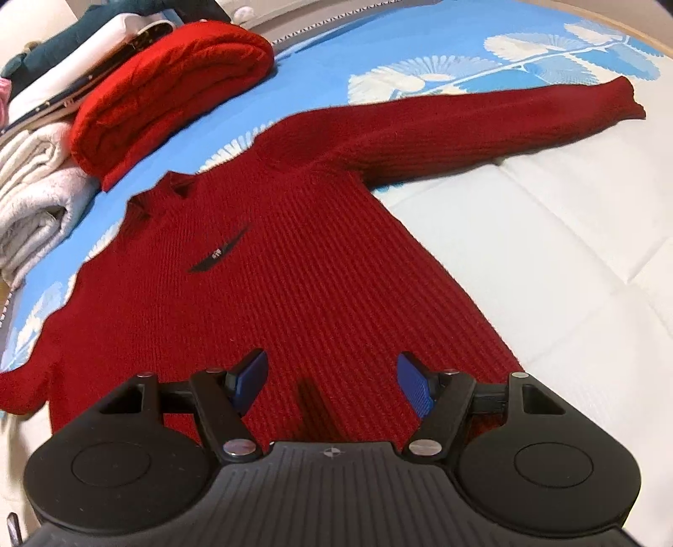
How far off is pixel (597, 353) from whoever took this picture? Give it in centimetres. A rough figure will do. Pixel (597, 353) sits about 14 cm away.
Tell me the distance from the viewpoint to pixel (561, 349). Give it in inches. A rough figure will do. I'd say 6 in.
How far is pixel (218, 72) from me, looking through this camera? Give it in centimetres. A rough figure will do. Roughly 58 cm from the viewpoint.
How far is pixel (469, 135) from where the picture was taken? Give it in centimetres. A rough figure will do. About 25 cm from the camera.
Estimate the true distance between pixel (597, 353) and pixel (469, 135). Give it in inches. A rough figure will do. Somewhere around 9 in.
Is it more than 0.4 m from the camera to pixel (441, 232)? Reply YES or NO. NO
